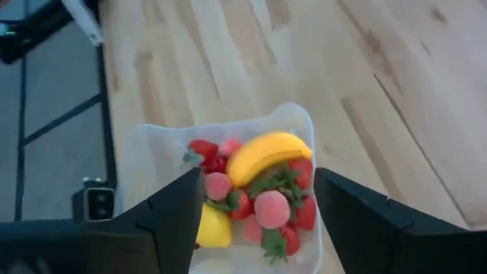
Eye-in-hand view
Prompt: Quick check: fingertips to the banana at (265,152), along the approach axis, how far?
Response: ~0.136 m

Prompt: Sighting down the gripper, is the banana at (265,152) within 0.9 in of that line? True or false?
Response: false

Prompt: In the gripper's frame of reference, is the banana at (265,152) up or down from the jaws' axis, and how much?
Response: down by 0.049 m

